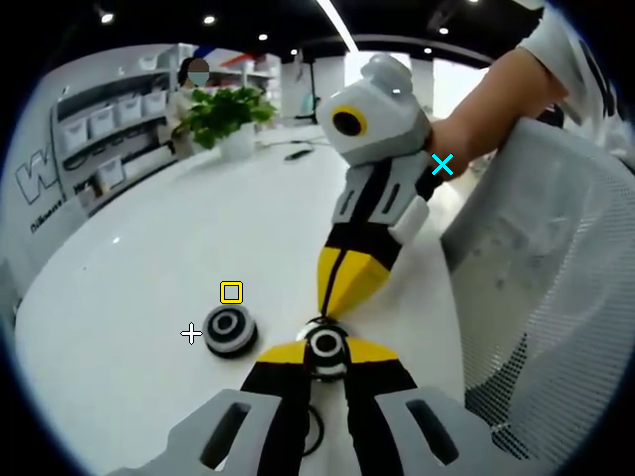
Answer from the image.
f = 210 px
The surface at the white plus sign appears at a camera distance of 0.144 meters.
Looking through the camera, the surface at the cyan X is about 0.156 meters away.
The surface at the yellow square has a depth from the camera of 0.184 meters.
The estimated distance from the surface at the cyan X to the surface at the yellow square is 0.227 meters.
